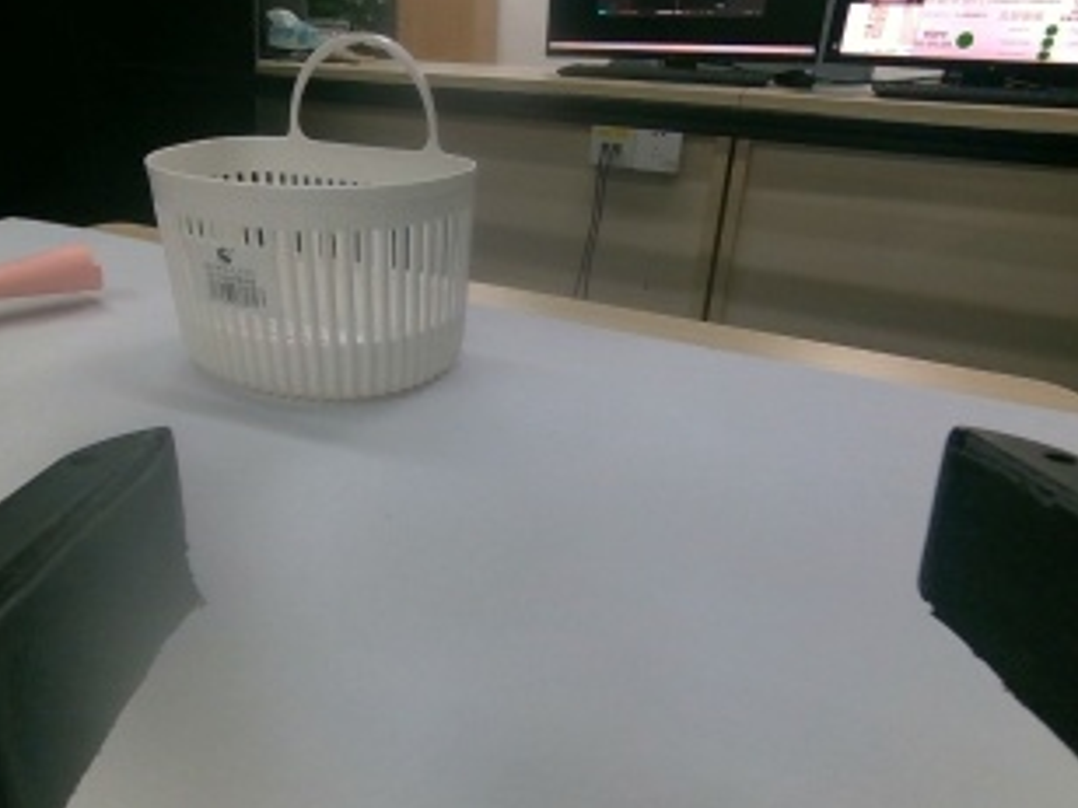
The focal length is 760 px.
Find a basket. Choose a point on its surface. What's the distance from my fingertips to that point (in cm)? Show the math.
Where the fingertips would meet: at (541, 445), depth ≈ 11.2 cm
Basket: at (316, 232), depth ≈ 31.2 cm
Ahead = object depth - fingertip depth = 31.2 - 11.2 = 20.0 cm
Right of the fingertips ≈ -7.6 cm
Down from the fingertips ≈ -7.6 cm
Distance = sqrt(ahead^2 + right^2 + down^2) = sqrt(20.0^2 + (-7.6)^2 + (-7.6)^2) = 22.7 cm
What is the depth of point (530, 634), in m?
0.226
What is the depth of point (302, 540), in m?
0.263
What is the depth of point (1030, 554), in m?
0.075
